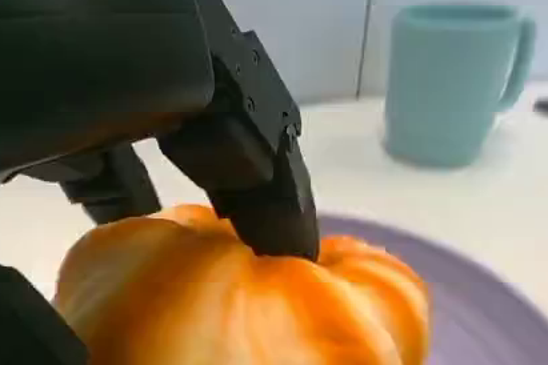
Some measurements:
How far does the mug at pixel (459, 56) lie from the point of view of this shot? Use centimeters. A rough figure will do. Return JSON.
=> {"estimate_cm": 31}
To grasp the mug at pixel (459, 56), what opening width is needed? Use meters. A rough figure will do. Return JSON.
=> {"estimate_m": 0.09}
